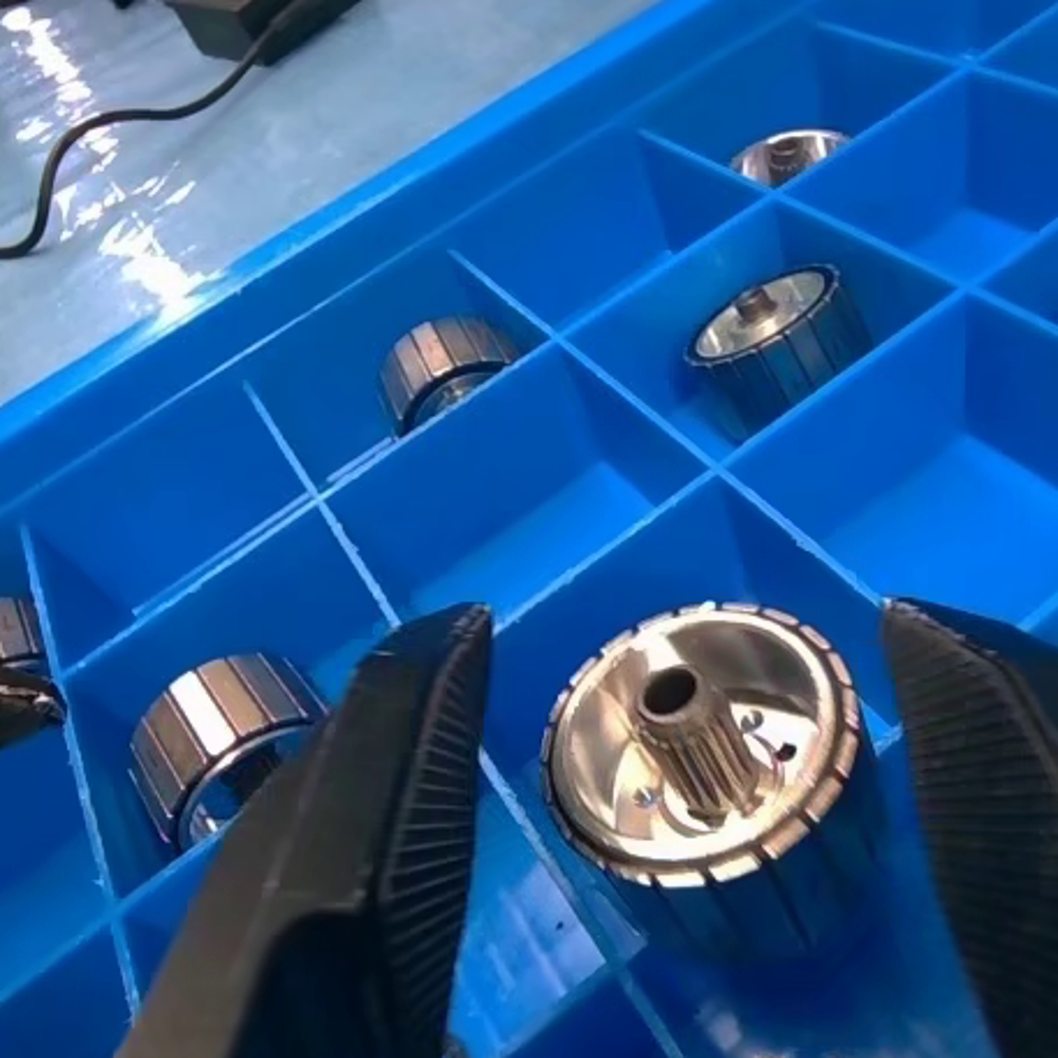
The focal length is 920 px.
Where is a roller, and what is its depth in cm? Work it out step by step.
Position in the image: (700, 746)
Endpoints: (667, 615), (757, 957)
Span in pixels = √((757 − 667)² + (957 − 615)²) = 354 px
Actual span ≈ 4.2 cm
Distance = focal length × actual span ÷ span in pixels = 920 × 4.2 ÷ 354 = 10.9 cm
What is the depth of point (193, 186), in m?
0.361
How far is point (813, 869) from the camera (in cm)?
10.2
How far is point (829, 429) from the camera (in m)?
0.156
